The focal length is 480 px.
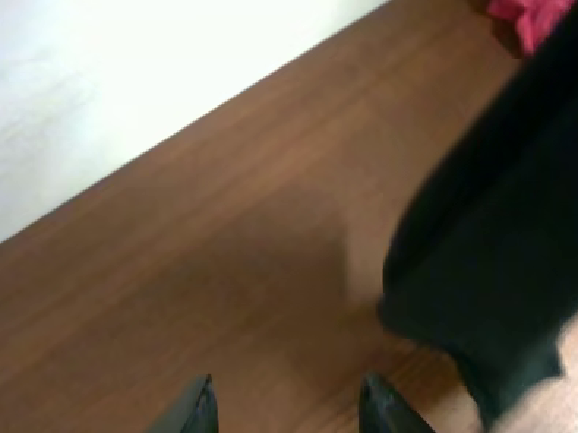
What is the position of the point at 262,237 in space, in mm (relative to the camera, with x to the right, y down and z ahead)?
(-31, 25, 565)

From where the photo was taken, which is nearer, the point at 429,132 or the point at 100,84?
the point at 100,84

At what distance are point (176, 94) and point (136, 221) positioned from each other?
162mm

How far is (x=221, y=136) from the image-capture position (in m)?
0.63

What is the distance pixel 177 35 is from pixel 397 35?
0.35 metres

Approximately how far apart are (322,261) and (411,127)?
8.99 inches

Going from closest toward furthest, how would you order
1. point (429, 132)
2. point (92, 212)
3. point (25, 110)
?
point (25, 110)
point (92, 212)
point (429, 132)

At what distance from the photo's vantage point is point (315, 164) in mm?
611

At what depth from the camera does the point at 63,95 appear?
1.557ft

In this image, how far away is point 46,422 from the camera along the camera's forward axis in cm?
47.1

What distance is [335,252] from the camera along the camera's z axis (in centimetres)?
55.6

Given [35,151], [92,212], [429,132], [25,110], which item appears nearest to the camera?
[25,110]

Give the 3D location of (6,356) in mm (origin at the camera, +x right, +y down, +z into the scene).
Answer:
(-301, 149, 500)

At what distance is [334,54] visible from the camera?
27.43 inches

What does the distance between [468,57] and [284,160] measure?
0.32 m

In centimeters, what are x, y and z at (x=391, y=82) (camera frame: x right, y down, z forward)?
(14.4, -18.8, 67.4)

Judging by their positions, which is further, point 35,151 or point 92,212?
point 92,212

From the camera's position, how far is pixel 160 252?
1.822 feet

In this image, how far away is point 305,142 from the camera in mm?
626

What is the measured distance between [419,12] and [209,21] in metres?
0.37

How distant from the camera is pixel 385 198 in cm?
59.0

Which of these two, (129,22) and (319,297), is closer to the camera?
(129,22)

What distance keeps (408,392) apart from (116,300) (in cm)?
33.2
